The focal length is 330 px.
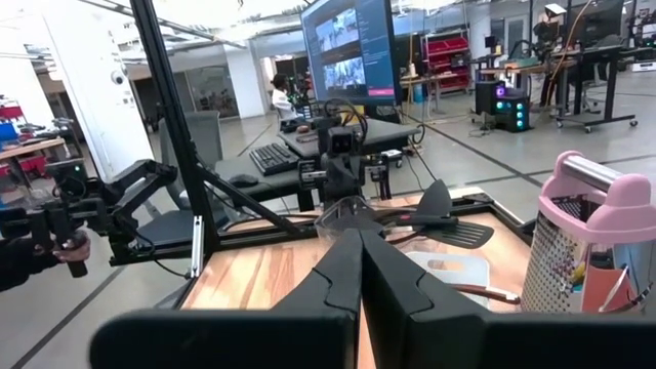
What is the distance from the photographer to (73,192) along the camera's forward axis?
0.773 metres

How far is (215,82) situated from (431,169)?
149.64 inches

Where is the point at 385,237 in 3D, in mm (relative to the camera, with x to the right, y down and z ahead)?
(120, 107, 696)

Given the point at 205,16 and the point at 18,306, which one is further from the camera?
the point at 205,16

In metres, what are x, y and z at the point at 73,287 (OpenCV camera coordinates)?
(-2.012, 0.801, 2.606)

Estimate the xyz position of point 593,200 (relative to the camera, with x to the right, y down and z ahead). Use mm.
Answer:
(340, 19, 424)

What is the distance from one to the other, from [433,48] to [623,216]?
251.07 inches

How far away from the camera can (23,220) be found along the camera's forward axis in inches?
25.50

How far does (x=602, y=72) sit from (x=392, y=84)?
16.432ft

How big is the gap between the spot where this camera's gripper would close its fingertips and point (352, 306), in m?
0.049

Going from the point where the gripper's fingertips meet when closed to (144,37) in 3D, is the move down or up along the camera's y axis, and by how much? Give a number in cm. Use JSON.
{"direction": "up", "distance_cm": 34.0}

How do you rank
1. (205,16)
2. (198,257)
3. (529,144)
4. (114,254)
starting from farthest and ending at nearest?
1. (205,16)
2. (529,144)
3. (114,254)
4. (198,257)

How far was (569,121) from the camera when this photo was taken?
4.691 m

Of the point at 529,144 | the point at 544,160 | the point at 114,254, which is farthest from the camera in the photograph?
the point at 529,144

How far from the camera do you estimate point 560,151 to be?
3807 mm

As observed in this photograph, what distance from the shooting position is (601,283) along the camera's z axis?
0.363 m

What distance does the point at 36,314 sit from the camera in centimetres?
233.9

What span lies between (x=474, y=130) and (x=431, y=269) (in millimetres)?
5217

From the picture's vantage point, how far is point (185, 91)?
5.428m

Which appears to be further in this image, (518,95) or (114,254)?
(518,95)

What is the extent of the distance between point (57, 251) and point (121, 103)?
13.687 feet

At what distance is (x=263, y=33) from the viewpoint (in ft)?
18.016

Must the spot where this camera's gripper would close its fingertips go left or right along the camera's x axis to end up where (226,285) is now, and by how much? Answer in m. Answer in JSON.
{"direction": "left", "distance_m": 0.234}

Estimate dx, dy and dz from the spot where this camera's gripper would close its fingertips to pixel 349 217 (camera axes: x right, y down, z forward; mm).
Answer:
(38, 57, 683)

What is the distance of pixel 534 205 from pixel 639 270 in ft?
8.935

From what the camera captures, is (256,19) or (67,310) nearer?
(67,310)

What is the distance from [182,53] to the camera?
17.513 feet
